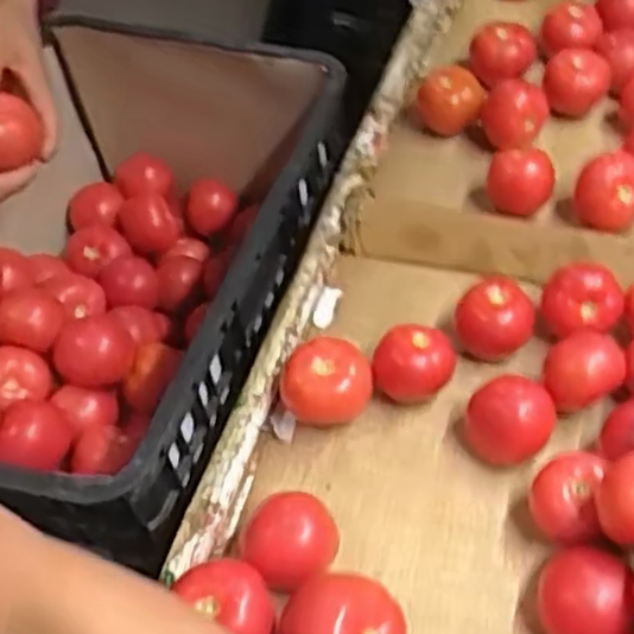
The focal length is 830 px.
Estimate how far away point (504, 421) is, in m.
0.599
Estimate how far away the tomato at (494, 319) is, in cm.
67.2
